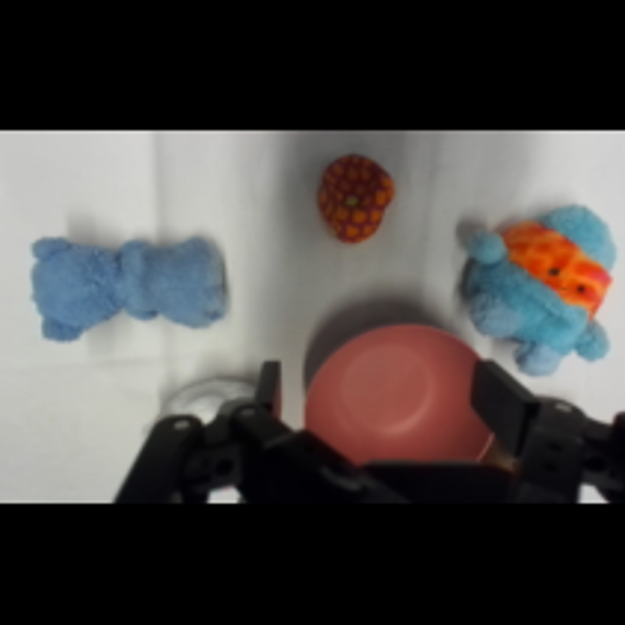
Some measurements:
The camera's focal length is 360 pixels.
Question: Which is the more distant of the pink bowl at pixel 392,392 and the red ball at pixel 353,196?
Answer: The pink bowl.

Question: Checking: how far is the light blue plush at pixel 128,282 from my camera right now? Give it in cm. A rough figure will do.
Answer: 30 centimetres.

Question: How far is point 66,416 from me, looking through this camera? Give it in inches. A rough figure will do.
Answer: 15 inches.

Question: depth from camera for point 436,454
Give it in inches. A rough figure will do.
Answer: 14 inches.

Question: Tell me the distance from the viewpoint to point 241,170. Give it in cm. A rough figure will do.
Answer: 33 centimetres.

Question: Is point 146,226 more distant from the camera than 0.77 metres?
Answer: No.

